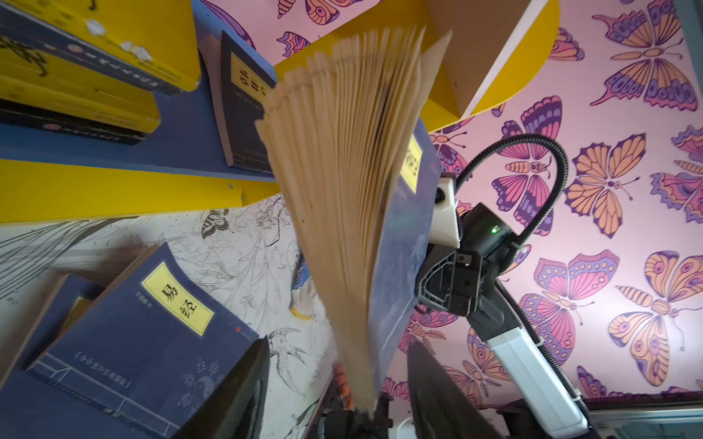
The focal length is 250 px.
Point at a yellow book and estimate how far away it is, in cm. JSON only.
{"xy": [67, 95], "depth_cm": 11.6}
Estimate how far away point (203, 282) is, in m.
0.352
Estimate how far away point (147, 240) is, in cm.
29.9
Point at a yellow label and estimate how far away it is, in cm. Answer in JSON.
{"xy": [159, 282], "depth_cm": 26.8}
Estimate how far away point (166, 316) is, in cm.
26.0
